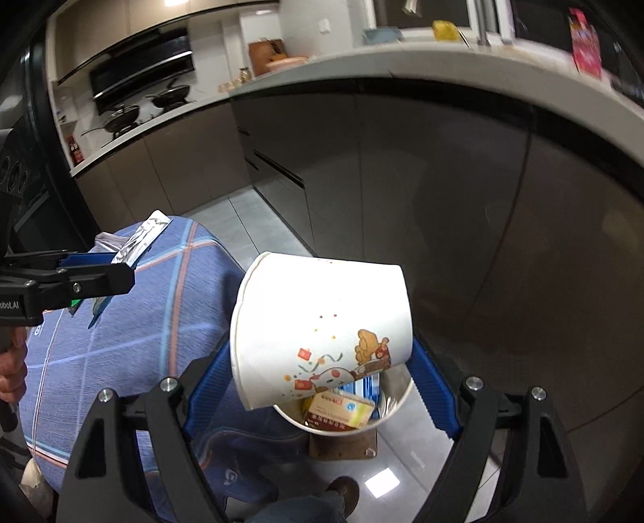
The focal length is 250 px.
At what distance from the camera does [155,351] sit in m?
0.204

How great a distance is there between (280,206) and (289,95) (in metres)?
0.700

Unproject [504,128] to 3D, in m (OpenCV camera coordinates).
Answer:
(0.207, -0.160, 0.196)

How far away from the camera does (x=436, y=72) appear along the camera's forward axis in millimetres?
221

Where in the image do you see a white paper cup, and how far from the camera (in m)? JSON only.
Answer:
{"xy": [322, 322], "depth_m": 0.101}

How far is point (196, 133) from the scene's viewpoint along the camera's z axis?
4.313ft

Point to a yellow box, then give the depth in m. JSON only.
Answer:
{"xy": [342, 410], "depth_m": 0.362}

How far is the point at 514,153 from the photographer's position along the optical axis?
0.656 feet

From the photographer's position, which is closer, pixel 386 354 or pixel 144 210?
pixel 386 354

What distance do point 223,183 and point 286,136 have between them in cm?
106.0

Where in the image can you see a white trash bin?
(397,408)

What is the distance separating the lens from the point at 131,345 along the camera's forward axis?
0.689 feet

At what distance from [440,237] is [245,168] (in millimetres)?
1626

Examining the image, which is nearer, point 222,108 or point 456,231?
point 456,231

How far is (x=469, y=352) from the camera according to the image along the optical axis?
423mm

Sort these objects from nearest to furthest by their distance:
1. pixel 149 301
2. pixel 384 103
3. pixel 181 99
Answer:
pixel 149 301 < pixel 384 103 < pixel 181 99

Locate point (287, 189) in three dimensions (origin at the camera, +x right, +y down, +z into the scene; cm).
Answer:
(-16.1, -34.1, 103.5)

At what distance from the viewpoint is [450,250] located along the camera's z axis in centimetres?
37.6

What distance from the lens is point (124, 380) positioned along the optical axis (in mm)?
177

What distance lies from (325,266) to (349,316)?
1.24 inches
